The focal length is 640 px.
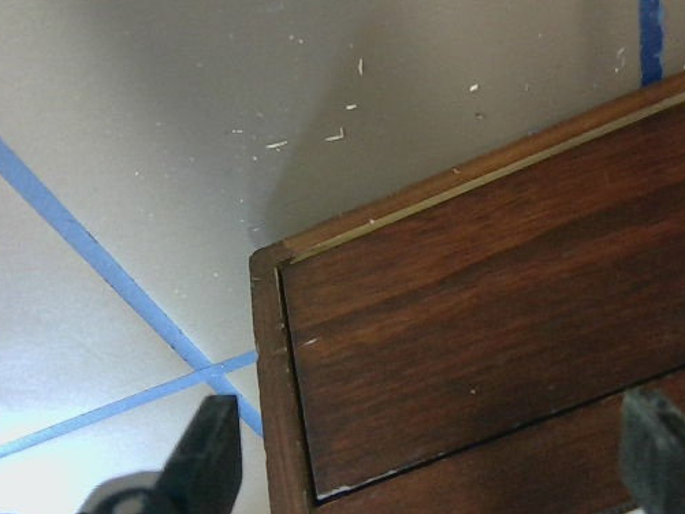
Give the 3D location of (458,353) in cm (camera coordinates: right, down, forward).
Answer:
(3.7, 3.1, 20.4)

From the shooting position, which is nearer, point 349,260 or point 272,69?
point 272,69

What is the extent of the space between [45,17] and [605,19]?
188 millimetres

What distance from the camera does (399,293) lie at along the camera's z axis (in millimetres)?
231

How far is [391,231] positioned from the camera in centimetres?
25.3

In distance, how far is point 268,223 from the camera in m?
0.268

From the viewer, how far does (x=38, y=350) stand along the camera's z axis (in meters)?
0.299

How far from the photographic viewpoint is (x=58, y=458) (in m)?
0.364

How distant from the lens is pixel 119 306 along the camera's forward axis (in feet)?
0.946

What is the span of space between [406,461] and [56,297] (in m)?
0.171

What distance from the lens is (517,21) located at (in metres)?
0.221

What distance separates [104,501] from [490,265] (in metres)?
0.154

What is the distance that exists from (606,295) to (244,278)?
0.514 ft

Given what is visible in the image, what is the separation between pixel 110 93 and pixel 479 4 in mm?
128

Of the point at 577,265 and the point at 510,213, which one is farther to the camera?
the point at 510,213

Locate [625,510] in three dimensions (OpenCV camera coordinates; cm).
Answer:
(7.2, 6.5, 16.1)

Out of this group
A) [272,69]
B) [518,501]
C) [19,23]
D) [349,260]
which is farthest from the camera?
[349,260]

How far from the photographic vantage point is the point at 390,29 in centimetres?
21.6

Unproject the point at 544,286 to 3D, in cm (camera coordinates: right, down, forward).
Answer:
(6.7, 1.0, 20.8)

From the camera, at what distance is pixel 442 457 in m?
0.185

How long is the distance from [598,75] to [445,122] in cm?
6.3

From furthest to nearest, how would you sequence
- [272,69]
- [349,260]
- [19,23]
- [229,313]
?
1. [229,313]
2. [349,260]
3. [272,69]
4. [19,23]
